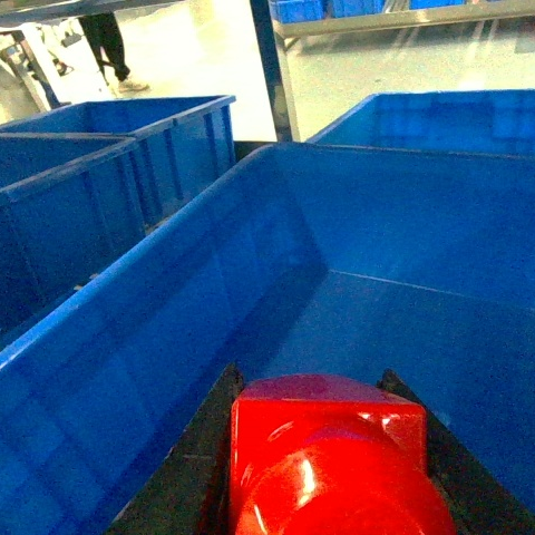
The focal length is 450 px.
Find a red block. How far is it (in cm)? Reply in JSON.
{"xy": [329, 448], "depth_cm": 6.3}
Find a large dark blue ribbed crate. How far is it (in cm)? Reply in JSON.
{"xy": [502, 348], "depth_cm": 42.9}
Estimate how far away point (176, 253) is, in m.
0.384
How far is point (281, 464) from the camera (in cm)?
6.4
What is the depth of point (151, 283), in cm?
36.0
